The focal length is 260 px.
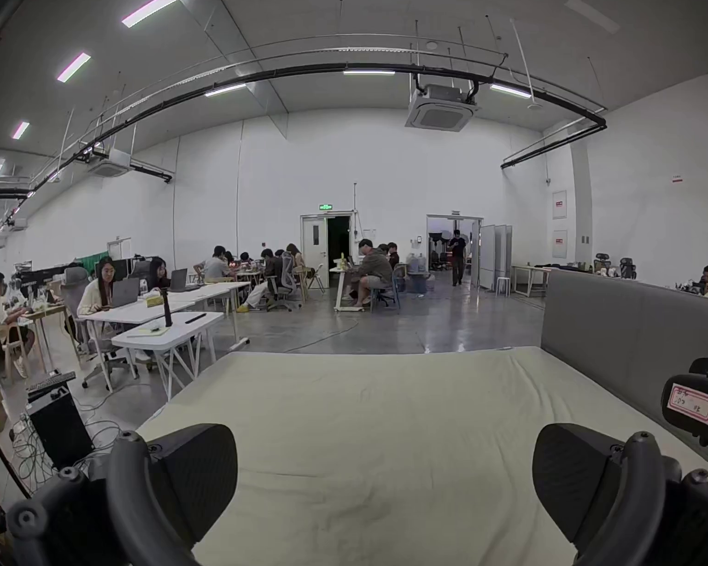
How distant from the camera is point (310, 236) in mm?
7195

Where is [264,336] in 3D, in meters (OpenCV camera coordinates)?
(-1.229, 0.712, 3.413)

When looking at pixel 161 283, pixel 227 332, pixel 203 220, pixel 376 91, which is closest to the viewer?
pixel 161 283

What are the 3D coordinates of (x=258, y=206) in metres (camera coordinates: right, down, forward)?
(-2.780, -2.227, 7.133)

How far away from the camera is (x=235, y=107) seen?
597.1cm

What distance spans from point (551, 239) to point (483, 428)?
27.312 ft

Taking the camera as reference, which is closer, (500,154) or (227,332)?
(227,332)

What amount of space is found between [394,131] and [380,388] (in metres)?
7.44

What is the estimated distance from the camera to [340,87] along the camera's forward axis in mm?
5554

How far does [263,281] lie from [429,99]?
427.8 centimetres

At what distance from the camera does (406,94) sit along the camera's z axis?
18.757ft

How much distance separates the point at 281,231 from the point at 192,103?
4.64 metres

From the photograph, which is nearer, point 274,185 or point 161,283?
point 161,283

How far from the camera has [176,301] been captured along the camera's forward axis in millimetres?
1884

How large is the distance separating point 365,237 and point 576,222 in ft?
19.97

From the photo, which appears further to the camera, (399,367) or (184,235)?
(184,235)

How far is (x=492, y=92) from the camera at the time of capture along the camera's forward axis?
4.86 metres

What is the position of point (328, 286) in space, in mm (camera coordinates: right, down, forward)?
(-727, 100, 7347)

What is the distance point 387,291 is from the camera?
214.90 inches

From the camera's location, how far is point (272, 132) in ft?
22.49

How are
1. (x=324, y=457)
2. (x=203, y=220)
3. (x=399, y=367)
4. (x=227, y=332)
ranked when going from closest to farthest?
1. (x=324, y=457)
2. (x=399, y=367)
3. (x=227, y=332)
4. (x=203, y=220)

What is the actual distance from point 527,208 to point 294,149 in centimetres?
711.9

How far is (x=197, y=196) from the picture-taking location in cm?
716.9
